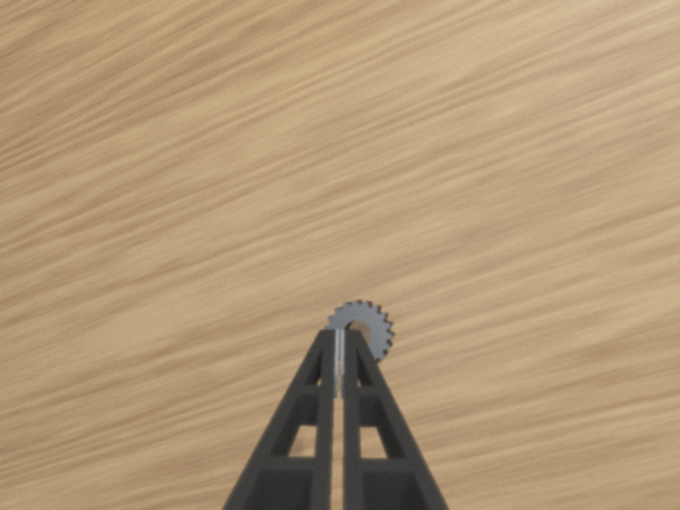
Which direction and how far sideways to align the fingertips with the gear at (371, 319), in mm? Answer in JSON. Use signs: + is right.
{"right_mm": 11}

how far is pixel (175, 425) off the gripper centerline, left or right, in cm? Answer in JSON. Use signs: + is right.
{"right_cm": -6.6}

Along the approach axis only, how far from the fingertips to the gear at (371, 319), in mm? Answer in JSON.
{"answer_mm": 30}

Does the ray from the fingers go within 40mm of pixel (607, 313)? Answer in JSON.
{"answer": false}

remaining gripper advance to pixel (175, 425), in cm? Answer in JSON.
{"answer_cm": 3.6}

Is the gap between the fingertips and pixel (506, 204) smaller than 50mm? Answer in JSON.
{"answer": false}

